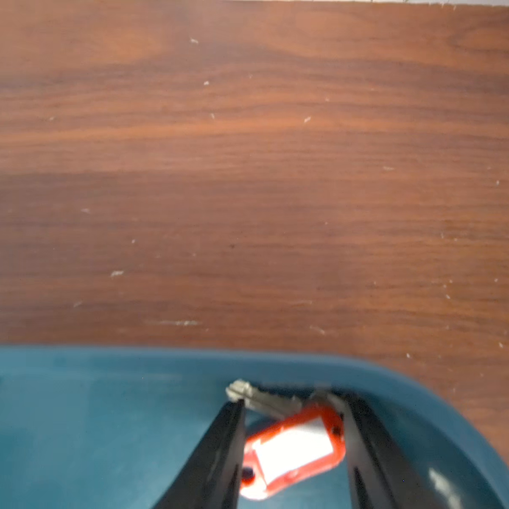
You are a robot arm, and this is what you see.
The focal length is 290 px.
(1) am I lined up on the red-tagged key @ (300, 448) to within 3 centimetres
Solution: Yep.
